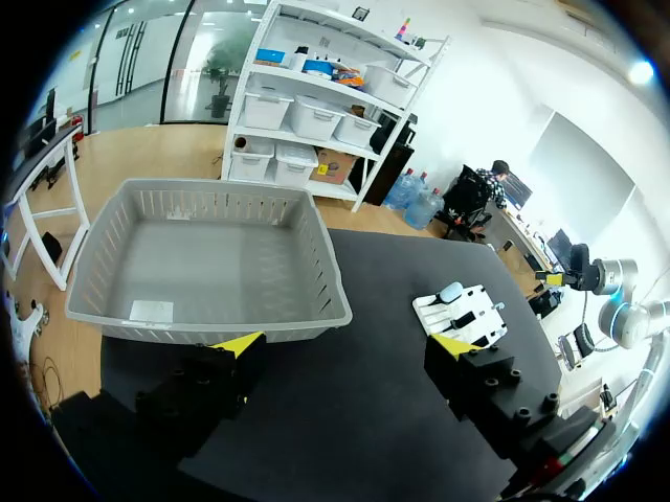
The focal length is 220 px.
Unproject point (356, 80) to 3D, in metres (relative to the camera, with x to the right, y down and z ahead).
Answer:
(0.070, -1.137, 1.095)

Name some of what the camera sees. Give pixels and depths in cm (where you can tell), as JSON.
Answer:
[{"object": "grey slatted plastic box", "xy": [210, 326], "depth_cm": 16.8}, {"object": "white perforated board", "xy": [477, 320]}]

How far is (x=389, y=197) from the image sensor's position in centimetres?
222.6

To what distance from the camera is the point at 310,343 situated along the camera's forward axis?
26.9 centimetres

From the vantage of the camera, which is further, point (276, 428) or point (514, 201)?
point (514, 201)

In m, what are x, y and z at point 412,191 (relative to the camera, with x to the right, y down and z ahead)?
(0.705, -0.667, 2.175)

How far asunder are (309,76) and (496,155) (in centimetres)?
272.2

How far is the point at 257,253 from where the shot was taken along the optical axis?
0.340 meters

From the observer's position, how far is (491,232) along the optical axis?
2.545 meters

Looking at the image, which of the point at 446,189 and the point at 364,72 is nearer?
the point at 364,72

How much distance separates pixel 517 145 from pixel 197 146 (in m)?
4.128

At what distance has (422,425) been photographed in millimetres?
232

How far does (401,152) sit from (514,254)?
4.210ft

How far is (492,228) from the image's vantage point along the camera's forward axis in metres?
2.529

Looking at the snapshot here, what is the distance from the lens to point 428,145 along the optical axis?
2106 millimetres

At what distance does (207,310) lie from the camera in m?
0.245

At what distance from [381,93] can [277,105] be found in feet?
2.246
